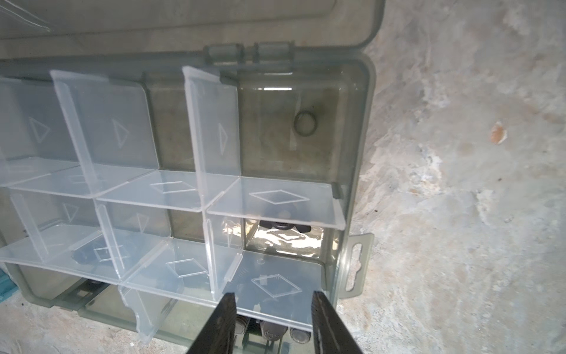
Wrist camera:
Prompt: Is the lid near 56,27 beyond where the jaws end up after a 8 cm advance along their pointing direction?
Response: yes

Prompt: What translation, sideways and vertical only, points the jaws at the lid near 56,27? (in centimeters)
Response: left by 17.5 cm / up by 12.3 cm

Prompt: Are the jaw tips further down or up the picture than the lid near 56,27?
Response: down

